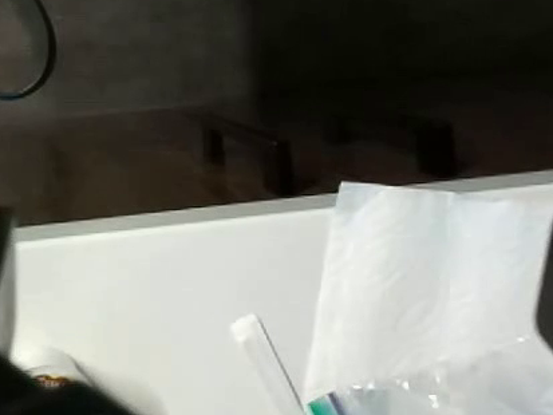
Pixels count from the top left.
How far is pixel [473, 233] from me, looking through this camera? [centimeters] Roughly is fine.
54
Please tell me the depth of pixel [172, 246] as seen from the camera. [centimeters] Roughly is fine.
50
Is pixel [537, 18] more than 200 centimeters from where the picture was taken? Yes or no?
No
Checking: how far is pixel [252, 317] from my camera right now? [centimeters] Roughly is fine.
52
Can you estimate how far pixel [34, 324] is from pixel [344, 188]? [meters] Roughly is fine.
0.17
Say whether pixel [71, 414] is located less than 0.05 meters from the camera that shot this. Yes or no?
No
